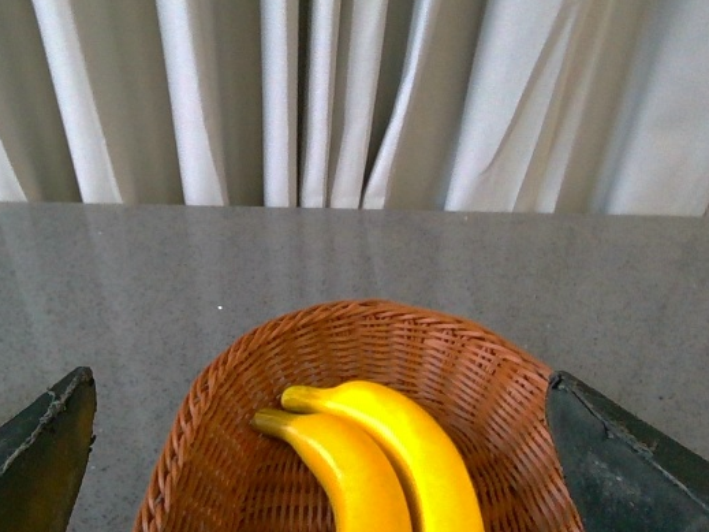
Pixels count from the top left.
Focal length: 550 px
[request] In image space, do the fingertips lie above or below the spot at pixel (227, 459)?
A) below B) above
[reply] B
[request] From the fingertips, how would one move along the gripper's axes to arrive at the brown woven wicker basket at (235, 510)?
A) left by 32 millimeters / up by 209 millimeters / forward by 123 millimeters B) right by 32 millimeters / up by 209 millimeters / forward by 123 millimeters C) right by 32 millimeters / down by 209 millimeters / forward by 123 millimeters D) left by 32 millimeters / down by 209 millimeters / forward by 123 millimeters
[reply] D
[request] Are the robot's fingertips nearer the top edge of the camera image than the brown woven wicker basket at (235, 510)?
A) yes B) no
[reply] A
